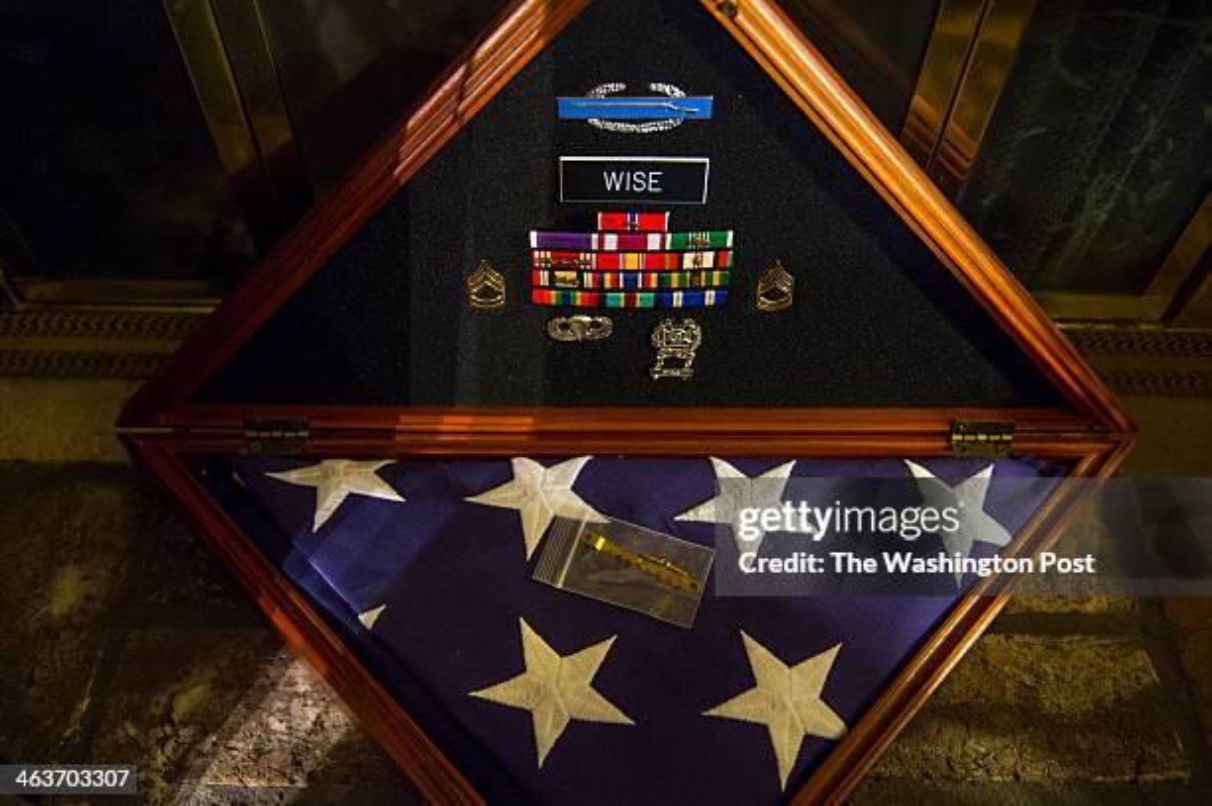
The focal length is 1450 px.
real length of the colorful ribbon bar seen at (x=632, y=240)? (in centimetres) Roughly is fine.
11 cm
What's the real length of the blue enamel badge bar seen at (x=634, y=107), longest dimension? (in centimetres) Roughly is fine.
8 cm
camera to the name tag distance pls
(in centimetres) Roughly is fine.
74 cm
